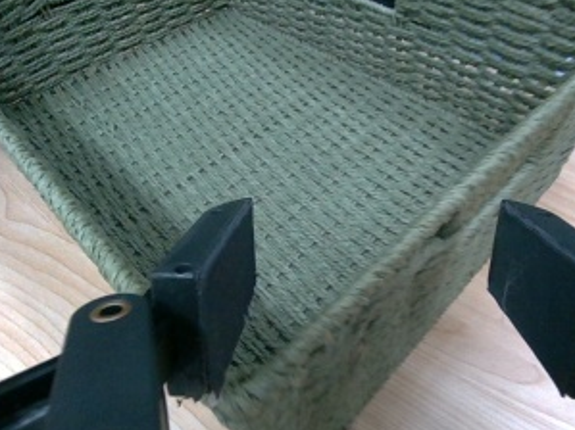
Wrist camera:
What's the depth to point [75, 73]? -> 0.395 m
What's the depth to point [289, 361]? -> 0.098 m
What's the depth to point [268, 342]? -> 0.221 m
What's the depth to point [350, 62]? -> 0.378 m
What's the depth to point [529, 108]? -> 0.279 m
